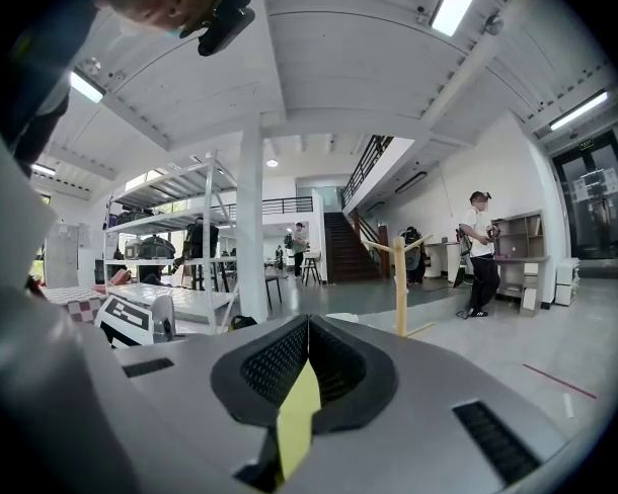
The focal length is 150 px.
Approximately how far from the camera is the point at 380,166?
10.261 feet

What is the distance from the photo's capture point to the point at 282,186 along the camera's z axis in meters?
5.38

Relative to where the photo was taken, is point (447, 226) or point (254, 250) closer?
point (254, 250)

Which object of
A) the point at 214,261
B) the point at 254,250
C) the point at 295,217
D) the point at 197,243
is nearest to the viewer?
the point at 197,243

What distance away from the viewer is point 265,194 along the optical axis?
5.38m

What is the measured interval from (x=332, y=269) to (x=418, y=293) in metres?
1.91

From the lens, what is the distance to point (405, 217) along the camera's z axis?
4222 millimetres

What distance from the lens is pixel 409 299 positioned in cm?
188.0

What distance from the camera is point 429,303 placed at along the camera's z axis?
159.8cm

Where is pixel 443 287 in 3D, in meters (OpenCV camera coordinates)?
(2.284, 0.712, 2.065)

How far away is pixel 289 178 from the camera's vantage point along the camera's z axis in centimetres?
537.6

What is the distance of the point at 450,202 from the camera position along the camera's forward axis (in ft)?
8.34

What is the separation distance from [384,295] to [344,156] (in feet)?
17.45

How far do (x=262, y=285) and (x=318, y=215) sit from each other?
2.27 meters

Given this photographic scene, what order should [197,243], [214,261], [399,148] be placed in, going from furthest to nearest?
[399,148] > [214,261] > [197,243]

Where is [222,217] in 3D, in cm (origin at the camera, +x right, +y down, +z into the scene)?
(-91.9, -31.4, 148.7)

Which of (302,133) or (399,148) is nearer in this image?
(302,133)

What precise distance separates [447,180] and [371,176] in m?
1.87

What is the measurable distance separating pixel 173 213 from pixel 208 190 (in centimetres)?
45.6

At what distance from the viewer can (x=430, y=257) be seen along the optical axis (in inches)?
118.02

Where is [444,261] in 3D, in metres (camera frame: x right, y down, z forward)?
(3.120, 0.353, 2.840)

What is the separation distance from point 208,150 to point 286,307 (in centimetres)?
263.3

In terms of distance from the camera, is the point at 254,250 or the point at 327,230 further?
the point at 327,230
